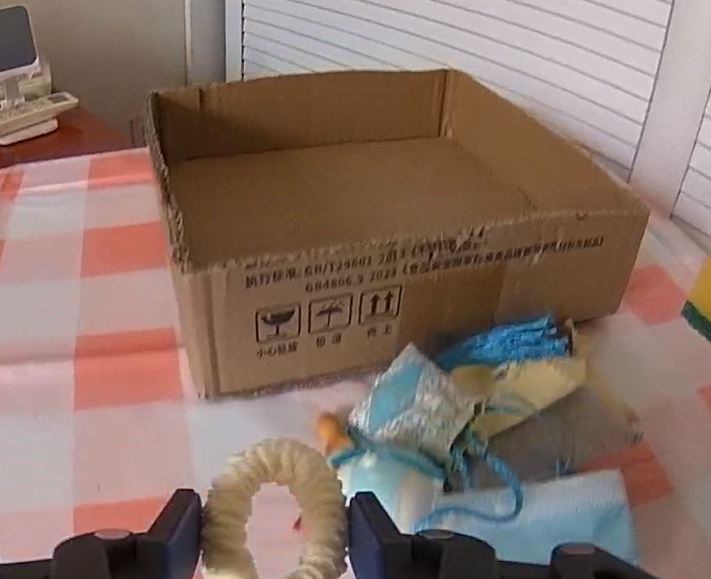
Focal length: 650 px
Query: Relative to the spot at pixel (595, 261), how far back does the spot at pixel (183, 126) sit in centimeters?
Result: Approx. 12.5 cm.
Query: Work out how much farther the spot at pixel (289, 123) lies from the camera than the spot at pixel (503, 355) does. In centimeters, please.
Result: Approx. 19.0 cm.
Query: Length of the straight line joining the spot at pixel (289, 352) and the spot at pixel (183, 126) in centimeters?
Result: Approx. 24.3 cm.
Query: Has the spot at pixel (289, 352) got more than 60 cm of space between it and the camera? Yes or no?
Result: No.
Query: How far away from the viewer does the spot at pixel (86, 232) sit in centimeters?
Result: Approx. 40.9 cm.
Query: distance the spot at pixel (289, 123) and the spot at pixel (503, 355)
In centimeters, please.
Result: Approx. 27.6 cm.
Query: How far into the scene is the spot at pixel (365, 376), counting from the camera in centimeters?
Result: Approx. 32.3 cm.
